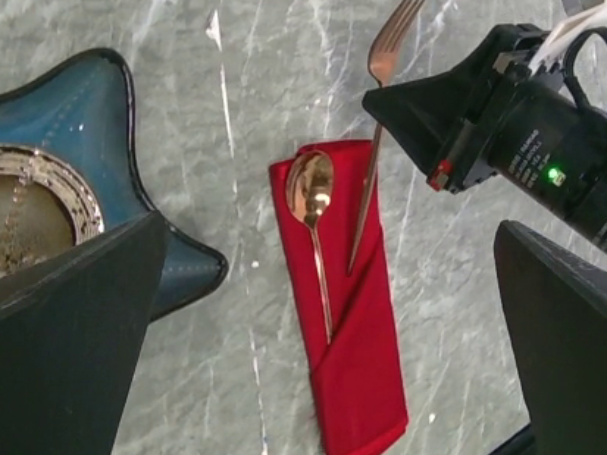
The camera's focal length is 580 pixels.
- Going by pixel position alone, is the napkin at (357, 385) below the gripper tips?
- Yep
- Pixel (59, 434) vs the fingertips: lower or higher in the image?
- Lower
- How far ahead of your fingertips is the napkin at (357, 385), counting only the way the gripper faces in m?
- Roughly 0.065 metres
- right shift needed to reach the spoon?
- Nope
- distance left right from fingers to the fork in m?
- 0.026 metres to the right
